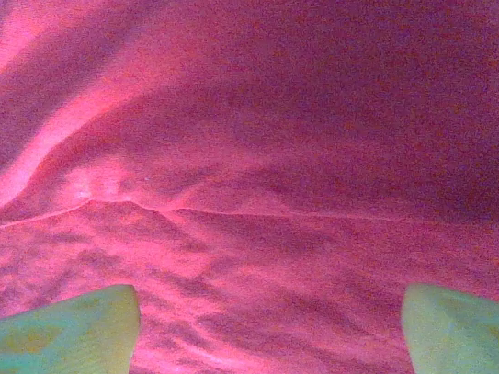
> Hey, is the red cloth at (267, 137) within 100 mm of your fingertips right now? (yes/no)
yes
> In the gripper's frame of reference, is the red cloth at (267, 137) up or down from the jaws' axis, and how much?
up: 25 mm
